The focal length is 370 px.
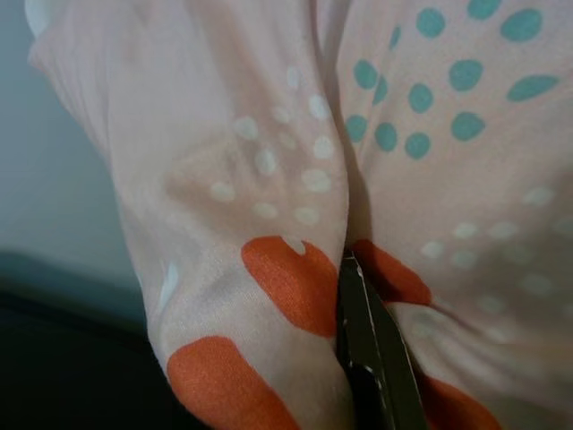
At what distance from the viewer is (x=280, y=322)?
6.8cm

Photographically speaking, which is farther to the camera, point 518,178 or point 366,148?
point 366,148

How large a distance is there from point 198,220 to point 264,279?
0.024 meters

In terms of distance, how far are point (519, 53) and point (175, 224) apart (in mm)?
77

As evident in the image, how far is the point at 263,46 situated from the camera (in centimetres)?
10.0

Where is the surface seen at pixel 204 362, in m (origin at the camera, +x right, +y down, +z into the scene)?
(-0.015, 0.027, 0.066)

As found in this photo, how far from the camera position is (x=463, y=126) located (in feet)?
0.233

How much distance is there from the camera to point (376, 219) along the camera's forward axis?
0.301 feet

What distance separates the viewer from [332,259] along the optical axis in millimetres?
83

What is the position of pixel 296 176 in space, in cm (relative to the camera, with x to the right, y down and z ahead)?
(0.2, -1.0, 9.5)

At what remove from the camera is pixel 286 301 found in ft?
0.227

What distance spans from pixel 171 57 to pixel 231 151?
1.64 inches

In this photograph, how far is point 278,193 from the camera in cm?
9.3

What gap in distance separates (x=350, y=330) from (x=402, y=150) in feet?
0.132

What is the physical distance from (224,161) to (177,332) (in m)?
0.044

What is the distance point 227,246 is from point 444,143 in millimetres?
49

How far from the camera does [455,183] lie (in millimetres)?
74

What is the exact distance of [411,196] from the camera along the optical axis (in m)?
0.082

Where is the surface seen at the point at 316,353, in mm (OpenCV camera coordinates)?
(5, 26, 68)
